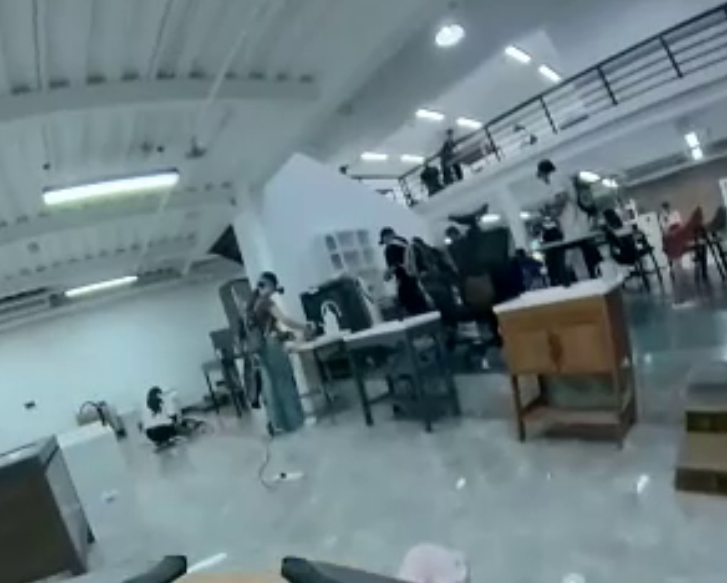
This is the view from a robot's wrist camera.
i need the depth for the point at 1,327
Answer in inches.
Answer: approx. 124.7in
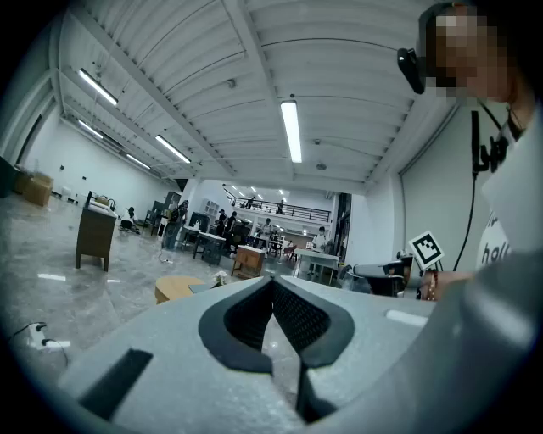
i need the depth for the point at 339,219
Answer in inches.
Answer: approx. 208.6in
